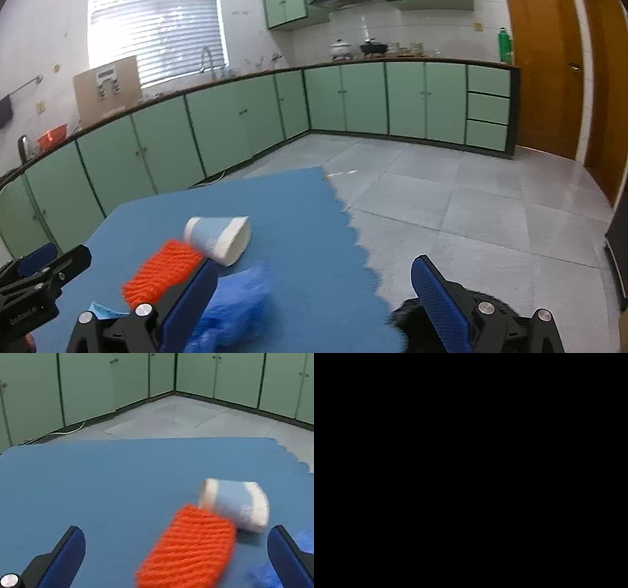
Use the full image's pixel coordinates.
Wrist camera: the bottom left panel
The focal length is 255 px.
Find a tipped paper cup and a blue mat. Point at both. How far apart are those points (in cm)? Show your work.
Tipped paper cup: pixel (237, 502), depth ≈ 27.1 cm
Blue mat: pixel (58, 498), depth ≈ 32.5 cm
Offset in the image plane ≈ 23.2 cm
Depth offset = 32.5 − 27.1 = 5.4 cm
Straight-line distance = √(offset in the image plane² + depth offset²) = √(23.2² + 5.4²) = 23.8 cm
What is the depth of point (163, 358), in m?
2.372
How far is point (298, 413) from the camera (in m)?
2.051
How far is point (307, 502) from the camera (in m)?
0.327
